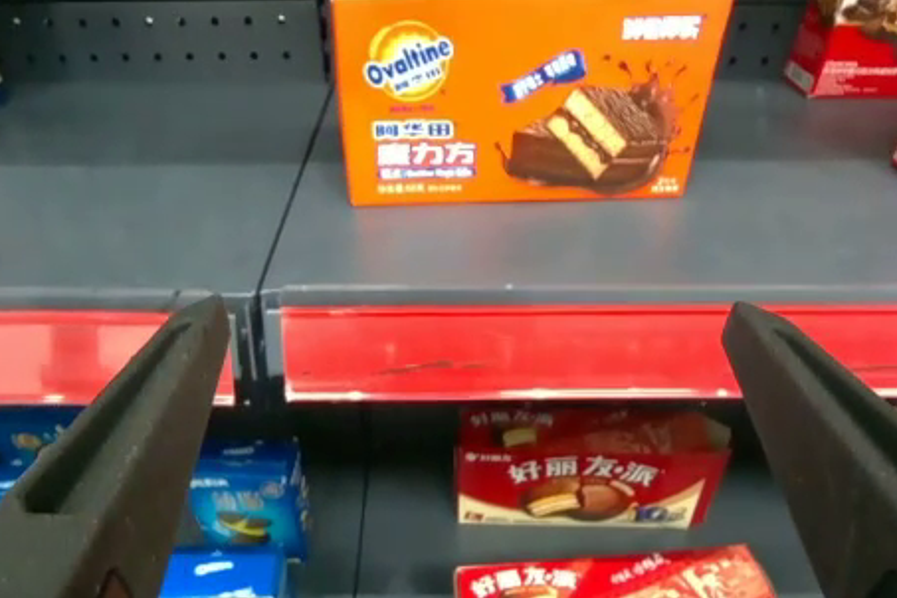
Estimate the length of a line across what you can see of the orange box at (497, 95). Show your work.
Physical size ≈ 18.8 cm
Endpoints: (339, 95), (707, 95)
Apparent size = 707 - 339 = 368 px
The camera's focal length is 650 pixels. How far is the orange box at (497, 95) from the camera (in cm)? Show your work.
Depth = focal length · physical size / apparent size = 650 · 18.8 / 368 = 33.2 cm
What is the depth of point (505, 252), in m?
0.316
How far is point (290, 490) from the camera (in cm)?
60.7
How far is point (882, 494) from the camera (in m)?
0.079
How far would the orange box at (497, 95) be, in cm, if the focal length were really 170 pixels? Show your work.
Depth = focal length · physical size / apparent size = 170 · 18.8 / 368 = 8.7 cm
